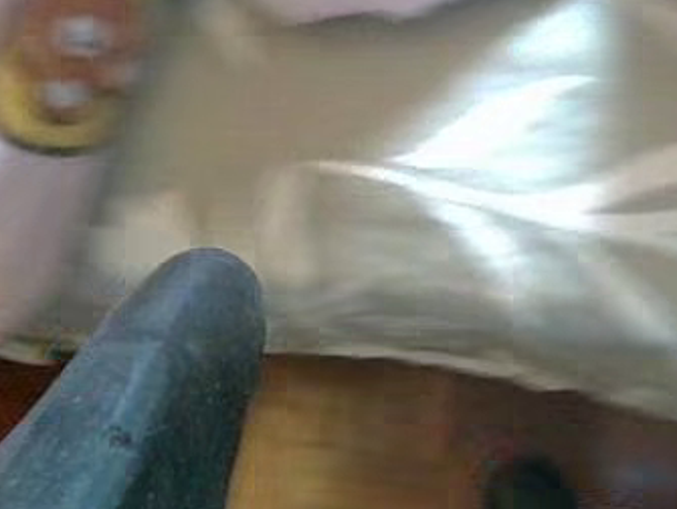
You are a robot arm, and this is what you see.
Prompt: i need the depth for pixel [500, 41]
Roughly is fine. Don't use digits.
Response: two hundred seventy millimetres

Prompt: i need the depth for pixel [304, 61]
Roughly is fine. Don't use digits.
Response: two hundred eighty-six millimetres

Prompt: i need the depth for pixel [585, 247]
Roughly is fine. Don't use digits.
Response: two hundred seventy-two millimetres

Prompt: i need the depth for pixel [613, 49]
Roughly is fine. Don't use digits.
Response: two hundred sixty-two millimetres

